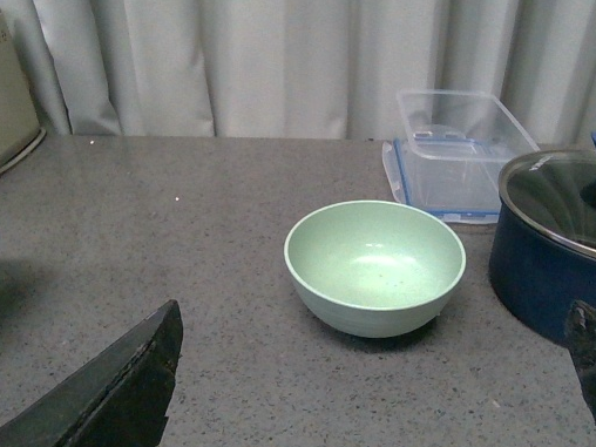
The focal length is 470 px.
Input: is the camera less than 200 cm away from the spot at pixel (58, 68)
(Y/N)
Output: Y
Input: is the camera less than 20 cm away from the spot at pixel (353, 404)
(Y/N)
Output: N
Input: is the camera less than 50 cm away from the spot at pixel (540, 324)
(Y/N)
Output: Y
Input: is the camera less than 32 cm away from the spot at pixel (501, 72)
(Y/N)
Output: N
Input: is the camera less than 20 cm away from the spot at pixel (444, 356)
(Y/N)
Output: N
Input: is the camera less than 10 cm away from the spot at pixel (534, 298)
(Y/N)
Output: N
